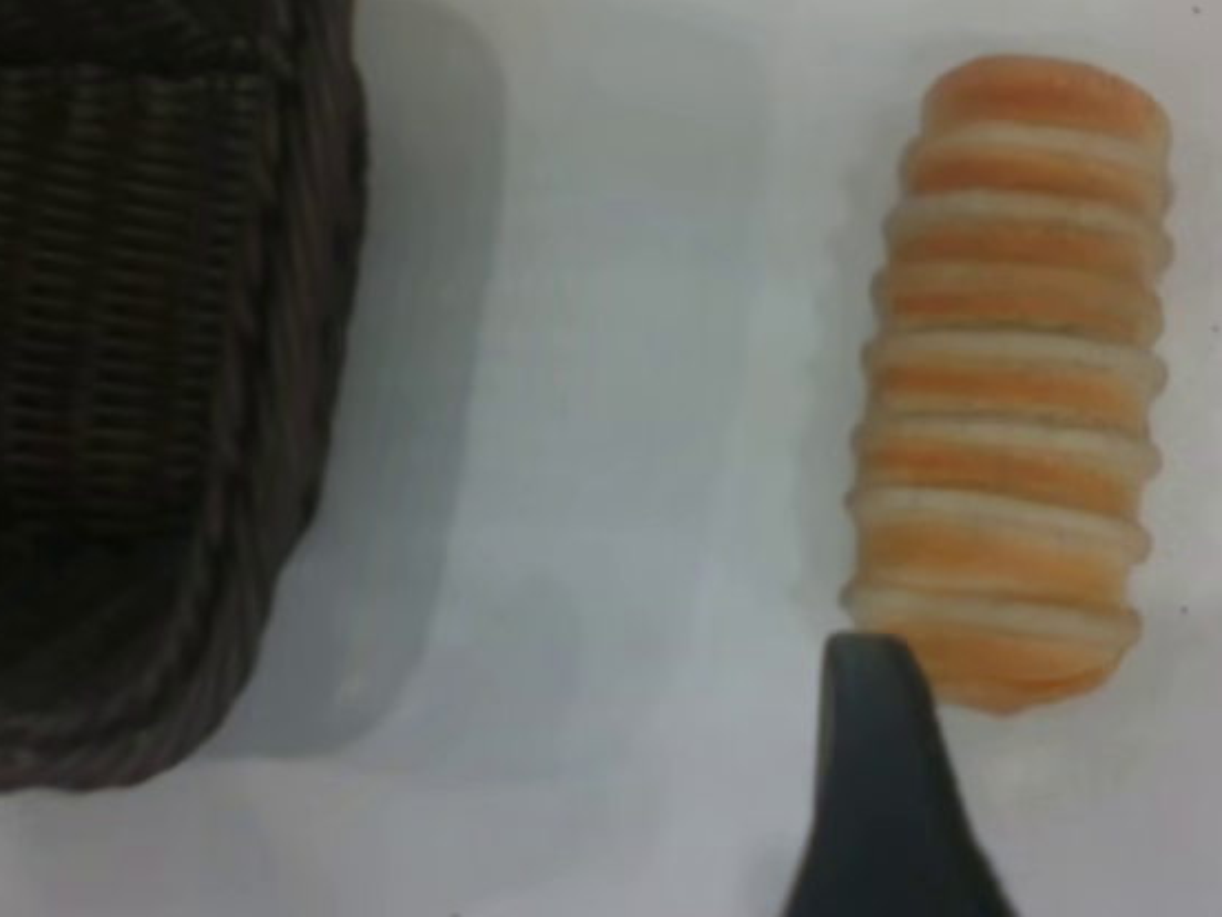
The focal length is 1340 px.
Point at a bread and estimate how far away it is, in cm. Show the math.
Pixel: (1019, 375)
Opposite edges: (979, 707), (1051, 57)
Size in pixels = √((1051 - 979)² + (707 - 57)²) = 654 px
Real size ≈ 14.2 cm
Depth = focal length · real size / size in pixels = 1340 · 14.2 / 654 = 29.1 cm
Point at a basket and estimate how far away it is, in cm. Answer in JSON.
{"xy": [116, 297], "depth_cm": 35.6}
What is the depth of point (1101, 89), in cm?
29.6
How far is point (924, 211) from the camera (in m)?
0.298
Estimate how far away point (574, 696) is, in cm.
31.9
